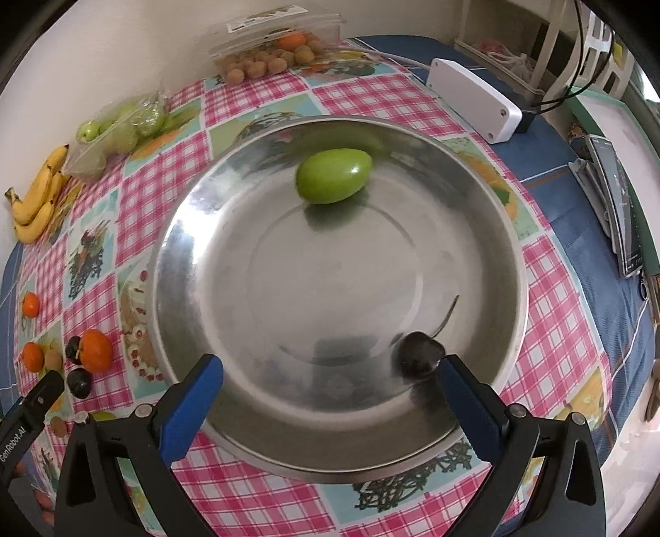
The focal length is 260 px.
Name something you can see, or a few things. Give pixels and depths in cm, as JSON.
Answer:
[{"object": "green fruit", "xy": [333, 176], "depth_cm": 14.7}, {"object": "steel bowl", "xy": [197, 197], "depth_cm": 15.5}, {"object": "white plastic box", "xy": [474, 100], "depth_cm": 18.1}]

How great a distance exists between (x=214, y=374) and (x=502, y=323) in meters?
0.15

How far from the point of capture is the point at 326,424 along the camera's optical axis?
0.12m

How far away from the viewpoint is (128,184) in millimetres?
210

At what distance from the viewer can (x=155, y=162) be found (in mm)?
215

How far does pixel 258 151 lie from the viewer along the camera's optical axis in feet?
0.55

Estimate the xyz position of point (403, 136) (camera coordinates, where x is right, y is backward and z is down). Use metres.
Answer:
(0.052, -0.159, -0.095)

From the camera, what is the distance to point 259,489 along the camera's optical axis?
108mm

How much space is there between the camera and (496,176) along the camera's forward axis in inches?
7.02

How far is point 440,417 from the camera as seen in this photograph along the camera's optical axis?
104 mm

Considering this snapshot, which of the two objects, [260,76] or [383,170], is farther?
[260,76]

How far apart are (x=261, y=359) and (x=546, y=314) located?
0.20 m

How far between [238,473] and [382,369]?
11.4 centimetres

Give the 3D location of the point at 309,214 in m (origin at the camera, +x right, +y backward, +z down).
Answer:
(-0.014, -0.173, -0.037)

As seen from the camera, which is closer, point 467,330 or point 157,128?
point 467,330

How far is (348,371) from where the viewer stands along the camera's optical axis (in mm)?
135

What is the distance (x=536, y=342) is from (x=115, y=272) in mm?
344

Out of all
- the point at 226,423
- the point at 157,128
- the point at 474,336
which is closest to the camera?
the point at 226,423
